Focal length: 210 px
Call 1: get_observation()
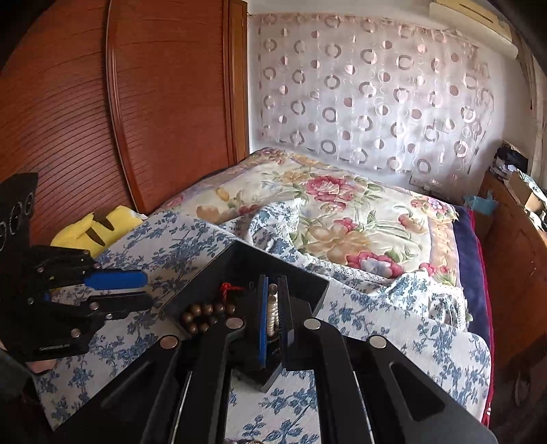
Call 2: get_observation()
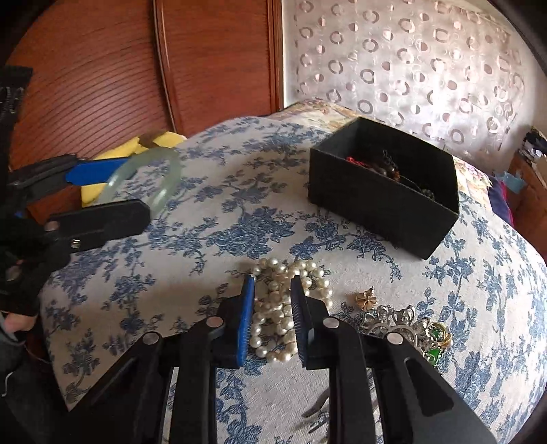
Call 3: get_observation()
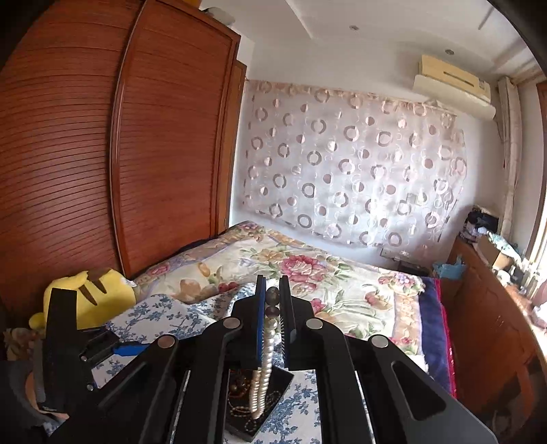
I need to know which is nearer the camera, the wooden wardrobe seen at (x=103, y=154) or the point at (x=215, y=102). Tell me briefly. That would be the wooden wardrobe seen at (x=103, y=154).
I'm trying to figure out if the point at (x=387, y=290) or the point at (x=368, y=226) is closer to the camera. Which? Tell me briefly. The point at (x=387, y=290), it seems.
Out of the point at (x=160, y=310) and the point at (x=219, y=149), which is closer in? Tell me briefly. It looks like the point at (x=160, y=310) is nearer.
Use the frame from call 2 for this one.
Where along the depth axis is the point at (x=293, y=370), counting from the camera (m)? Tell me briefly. Maybe 0.105 meters.
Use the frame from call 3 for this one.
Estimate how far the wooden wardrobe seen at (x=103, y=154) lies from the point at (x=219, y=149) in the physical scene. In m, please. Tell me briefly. Roughly 0.761 meters.
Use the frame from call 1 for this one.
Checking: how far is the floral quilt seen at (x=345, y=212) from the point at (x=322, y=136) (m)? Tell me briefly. Just about 1.271 meters.
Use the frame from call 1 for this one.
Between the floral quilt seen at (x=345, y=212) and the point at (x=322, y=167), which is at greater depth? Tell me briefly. the point at (x=322, y=167)
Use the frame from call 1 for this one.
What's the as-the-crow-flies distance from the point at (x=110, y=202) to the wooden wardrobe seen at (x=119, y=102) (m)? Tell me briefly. Around 0.437 meters, point to point.
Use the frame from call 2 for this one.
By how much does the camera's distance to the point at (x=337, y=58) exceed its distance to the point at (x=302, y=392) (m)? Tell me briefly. 1.325 meters farther.
